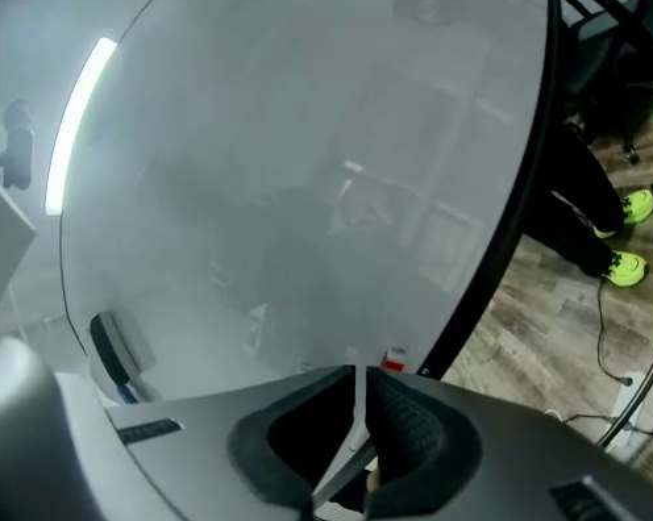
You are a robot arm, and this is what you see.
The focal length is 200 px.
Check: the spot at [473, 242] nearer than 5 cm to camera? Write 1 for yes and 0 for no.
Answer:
0
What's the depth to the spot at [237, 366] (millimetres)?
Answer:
That's 163 mm.
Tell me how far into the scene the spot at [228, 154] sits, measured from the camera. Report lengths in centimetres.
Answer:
It's about 14.4 cm away.
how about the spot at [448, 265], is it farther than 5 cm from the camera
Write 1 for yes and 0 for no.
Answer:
1
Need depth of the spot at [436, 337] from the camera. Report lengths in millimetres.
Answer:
Around 113 mm.
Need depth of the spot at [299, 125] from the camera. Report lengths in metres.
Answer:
About 0.126 m from the camera.
